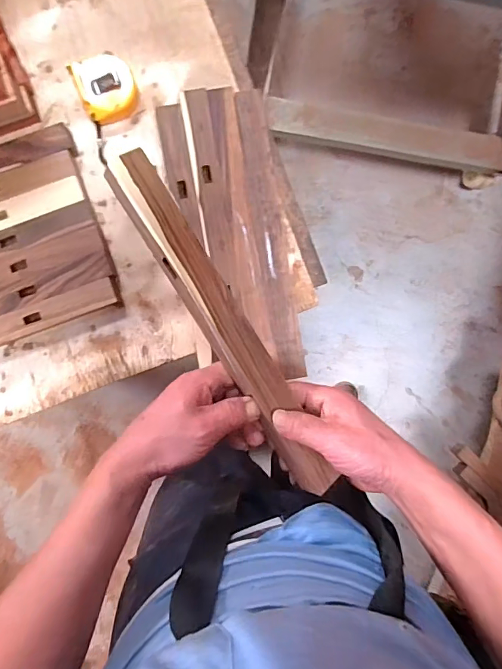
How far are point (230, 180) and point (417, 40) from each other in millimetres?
1156

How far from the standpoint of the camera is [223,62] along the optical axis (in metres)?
0.505

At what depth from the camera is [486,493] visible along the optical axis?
1058 mm

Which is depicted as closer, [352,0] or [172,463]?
[172,463]

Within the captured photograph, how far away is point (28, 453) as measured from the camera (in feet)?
4.044

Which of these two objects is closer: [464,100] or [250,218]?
[250,218]

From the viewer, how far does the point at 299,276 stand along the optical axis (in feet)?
1.722

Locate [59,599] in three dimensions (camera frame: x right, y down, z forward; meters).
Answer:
(-0.136, 0.186, 0.313)

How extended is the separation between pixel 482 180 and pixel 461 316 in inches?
14.79

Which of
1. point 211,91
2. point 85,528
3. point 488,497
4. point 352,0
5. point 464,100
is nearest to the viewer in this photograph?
point 85,528

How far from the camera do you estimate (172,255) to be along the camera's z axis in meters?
0.352

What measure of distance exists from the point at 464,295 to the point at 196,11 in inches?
42.23

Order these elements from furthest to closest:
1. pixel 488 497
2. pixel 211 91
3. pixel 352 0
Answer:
pixel 352 0 → pixel 488 497 → pixel 211 91

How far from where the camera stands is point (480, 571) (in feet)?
1.113

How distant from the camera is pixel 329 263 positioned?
4.241 ft

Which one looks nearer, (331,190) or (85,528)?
(85,528)

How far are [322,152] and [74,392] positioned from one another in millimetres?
998

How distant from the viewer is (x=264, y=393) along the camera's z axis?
1.229 ft

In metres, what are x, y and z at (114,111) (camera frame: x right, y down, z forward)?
(-0.156, -0.254, 0.481)

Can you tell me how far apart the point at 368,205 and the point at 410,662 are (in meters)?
1.151

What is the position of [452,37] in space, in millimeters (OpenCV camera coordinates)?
(581, -863, 1264)

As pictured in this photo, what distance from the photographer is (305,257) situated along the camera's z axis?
0.537m

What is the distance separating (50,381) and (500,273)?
4.122 feet
